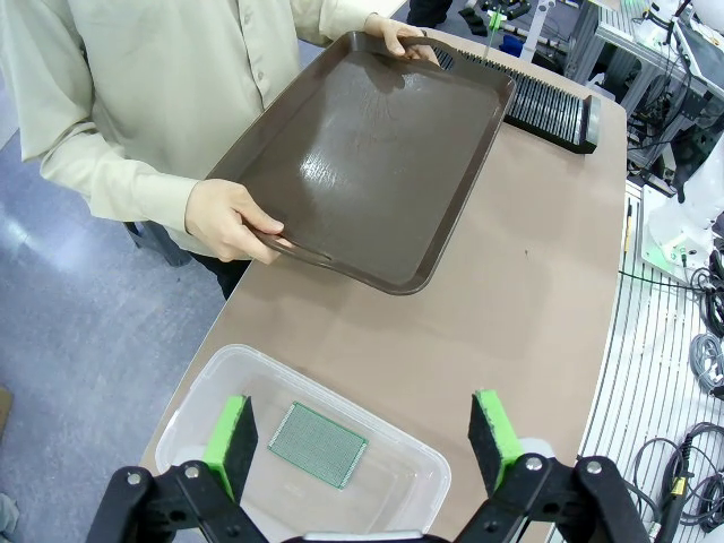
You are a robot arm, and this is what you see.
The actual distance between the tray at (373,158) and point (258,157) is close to 0.154m.
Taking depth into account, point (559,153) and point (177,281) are 1.449m apart.
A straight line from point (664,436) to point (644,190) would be 0.621m long.
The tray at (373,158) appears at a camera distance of 0.502m.
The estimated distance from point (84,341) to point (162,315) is 0.400m.
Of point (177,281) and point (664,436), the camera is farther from point (177,281).
